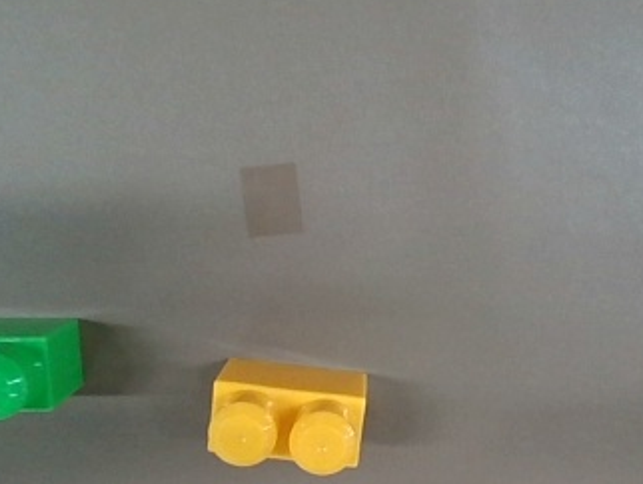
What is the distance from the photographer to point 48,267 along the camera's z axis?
1.140 ft

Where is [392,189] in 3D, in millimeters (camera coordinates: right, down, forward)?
(31, -22, 338)

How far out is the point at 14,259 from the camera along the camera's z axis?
0.348 meters

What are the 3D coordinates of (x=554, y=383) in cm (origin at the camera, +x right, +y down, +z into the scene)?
(10.7, 6.5, 34.4)

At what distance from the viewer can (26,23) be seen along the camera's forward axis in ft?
1.106

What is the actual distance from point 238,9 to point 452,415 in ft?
0.646

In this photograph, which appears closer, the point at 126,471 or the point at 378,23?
the point at 378,23

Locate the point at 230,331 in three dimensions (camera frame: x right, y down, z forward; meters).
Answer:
(-0.040, 0.040, 0.348)

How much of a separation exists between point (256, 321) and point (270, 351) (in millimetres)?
15

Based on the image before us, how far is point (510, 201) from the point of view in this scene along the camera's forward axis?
33.6 centimetres

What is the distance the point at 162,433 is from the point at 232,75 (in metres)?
0.160

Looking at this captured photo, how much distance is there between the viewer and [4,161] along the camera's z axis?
0.343 metres

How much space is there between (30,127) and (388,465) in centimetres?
21.2

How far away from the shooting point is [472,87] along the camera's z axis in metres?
0.332

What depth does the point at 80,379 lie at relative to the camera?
35.0cm

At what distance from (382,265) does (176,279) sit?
0.090 m

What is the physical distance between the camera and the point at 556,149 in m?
0.333

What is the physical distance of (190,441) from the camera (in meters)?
0.353

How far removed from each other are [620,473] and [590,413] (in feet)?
0.114
